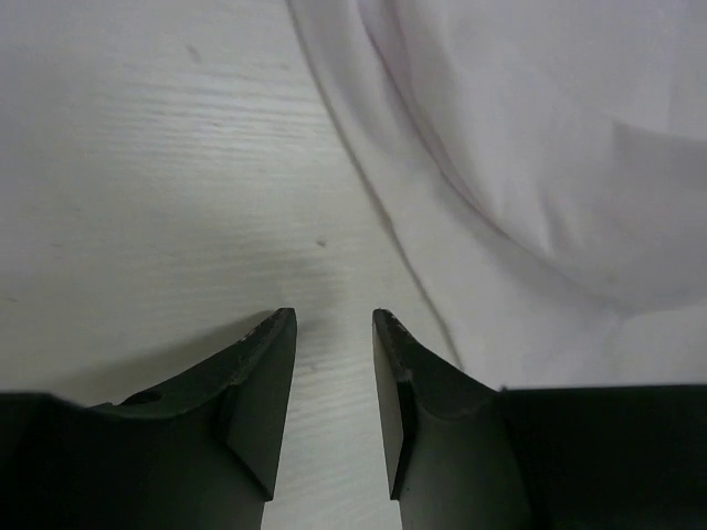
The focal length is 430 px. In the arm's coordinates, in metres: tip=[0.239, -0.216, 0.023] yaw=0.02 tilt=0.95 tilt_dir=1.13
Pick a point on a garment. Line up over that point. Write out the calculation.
Garment: pixel (526, 137)
Where the gripper would land: (314, 313)
Error right in the image ≈ 0.115 m
Error up in the image ≈ 0.078 m
Image right, in the arm's axes = (cos(yaw), sin(yaw)) = (cos(0.02), sin(0.02)) = (1.000, 0.020)
Image up, in the arm's axes = (-sin(yaw), cos(yaw)) = (-0.020, 1.000)
Move = error right · image right + error up · image up = 0.115 · (1.000, 0.020) + 0.078 · (-0.020, 1.000) = (0.113, 0.080) m
New position = tip + move = (0.239, -0.216) + (0.113, 0.080) = (0.352, -0.136) m
Length of the move = √(0.113² + 0.080²) = 0.138 m
Already lined up (within 0.02 m)? 0.138 ≥ 0.02, so no
